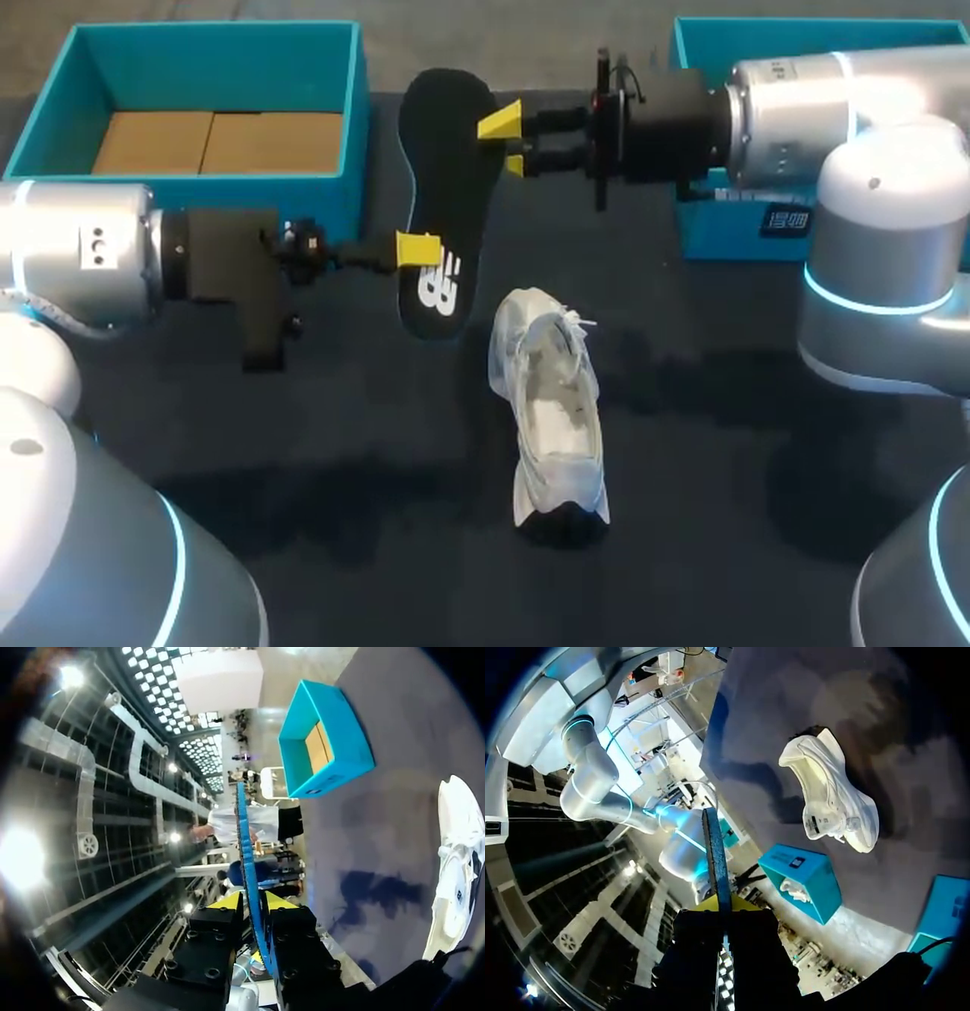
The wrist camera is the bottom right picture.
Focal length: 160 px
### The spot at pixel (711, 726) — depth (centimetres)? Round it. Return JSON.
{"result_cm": 54}

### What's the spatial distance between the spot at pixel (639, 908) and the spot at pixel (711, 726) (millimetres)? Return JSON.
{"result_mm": 6449}

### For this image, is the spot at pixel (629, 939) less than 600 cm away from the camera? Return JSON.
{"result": true}

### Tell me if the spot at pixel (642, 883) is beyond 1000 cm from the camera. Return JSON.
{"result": false}

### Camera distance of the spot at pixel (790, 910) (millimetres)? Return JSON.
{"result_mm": 4964}

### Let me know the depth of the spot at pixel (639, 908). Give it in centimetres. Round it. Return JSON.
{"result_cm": 501}

